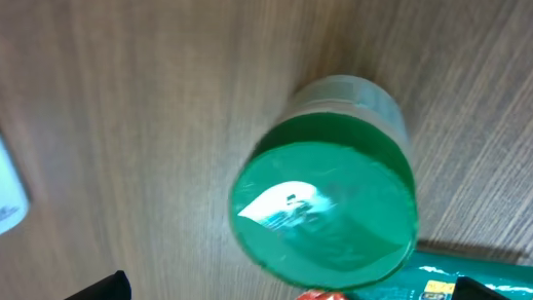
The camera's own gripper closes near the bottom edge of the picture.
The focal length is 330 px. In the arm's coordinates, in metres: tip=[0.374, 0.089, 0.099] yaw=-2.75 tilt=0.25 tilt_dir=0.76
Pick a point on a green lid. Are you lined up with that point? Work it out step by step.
Green lid: pixel (325, 210)
Going straight down, the gripper lands at: (305, 241)
Offset right in the image ≈ 0.006 m
Offset up in the image ≈ 0.013 m
Image right, in the arm's axes = (cos(yaw), sin(yaw)) = (cos(-2.75), sin(-2.75)) = (-0.924, -0.382)
Image up, in the arm's axes = (-sin(yaw), cos(yaw)) = (0.382, -0.924)
Move = offset right · image right + offset up · image up = 0.006 · (-0.924, -0.382) + 0.013 · (0.382, -0.924) = (-0.001, -0.014) m
New position = tip + move = (0.374, 0.089) + (-0.001, -0.014) = (0.373, 0.075) m
Distance to move = √((-0.001)² + (-0.014)²) = 0.014 m
Lined up (within 0.02 m)? 0.014 < 0.02, so yes
